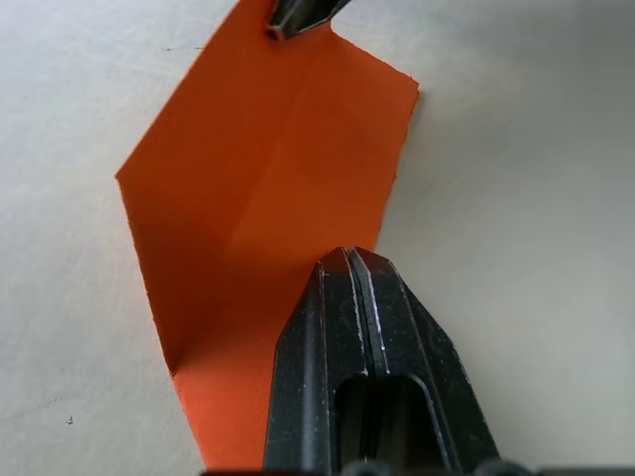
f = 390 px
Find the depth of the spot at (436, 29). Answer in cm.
Close to 14.8 cm.
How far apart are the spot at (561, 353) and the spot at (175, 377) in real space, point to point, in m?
I get 0.093 m.
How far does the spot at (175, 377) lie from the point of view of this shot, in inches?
Around 3.3 in.
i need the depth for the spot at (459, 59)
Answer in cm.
Close to 14.1 cm.
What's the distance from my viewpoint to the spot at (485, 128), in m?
0.128 m, roughly.
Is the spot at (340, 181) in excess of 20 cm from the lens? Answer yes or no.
No
